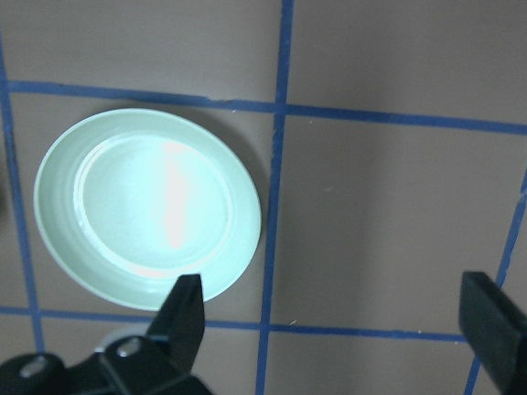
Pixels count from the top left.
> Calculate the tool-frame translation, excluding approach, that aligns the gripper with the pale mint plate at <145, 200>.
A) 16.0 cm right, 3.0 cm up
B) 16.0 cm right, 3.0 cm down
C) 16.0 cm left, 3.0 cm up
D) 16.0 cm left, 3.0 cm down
D) 16.0 cm left, 3.0 cm down
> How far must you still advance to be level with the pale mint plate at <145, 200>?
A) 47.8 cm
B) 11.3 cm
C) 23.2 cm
C) 23.2 cm
